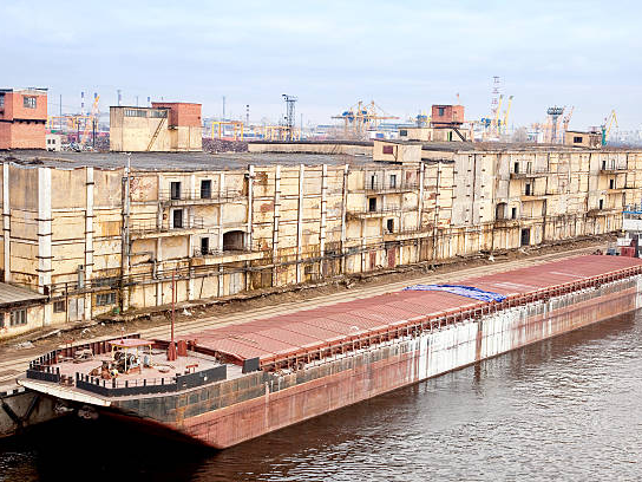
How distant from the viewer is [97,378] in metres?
38.3

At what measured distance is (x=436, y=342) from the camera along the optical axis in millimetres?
54322

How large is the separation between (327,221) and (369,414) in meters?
28.3

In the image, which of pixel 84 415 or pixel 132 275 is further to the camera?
pixel 132 275

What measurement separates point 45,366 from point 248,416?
948 cm

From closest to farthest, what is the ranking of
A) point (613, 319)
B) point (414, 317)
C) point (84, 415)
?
point (84, 415)
point (414, 317)
point (613, 319)

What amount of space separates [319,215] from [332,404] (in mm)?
27375

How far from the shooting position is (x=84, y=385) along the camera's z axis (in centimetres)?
3767

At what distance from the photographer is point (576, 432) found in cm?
4483

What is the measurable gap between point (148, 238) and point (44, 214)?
7682 millimetres

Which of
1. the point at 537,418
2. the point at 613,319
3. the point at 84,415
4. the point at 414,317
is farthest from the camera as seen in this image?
the point at 613,319

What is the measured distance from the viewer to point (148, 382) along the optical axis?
3805 centimetres

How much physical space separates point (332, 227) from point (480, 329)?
62.7ft

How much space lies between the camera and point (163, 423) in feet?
124

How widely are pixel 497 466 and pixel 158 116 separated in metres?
50.1

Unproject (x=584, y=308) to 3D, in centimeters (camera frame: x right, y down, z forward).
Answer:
(2127, 547, 7147)

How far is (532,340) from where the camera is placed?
64.6 metres

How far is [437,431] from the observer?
1742 inches

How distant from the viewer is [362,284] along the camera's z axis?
74.1 metres

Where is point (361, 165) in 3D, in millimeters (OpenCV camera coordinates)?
(3553, -6540, 77317)

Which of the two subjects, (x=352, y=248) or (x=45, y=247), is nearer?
(x=45, y=247)

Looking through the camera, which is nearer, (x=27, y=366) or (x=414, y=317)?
(x=27, y=366)

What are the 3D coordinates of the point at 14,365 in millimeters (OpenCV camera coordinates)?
(-15654, 6364, 45260)
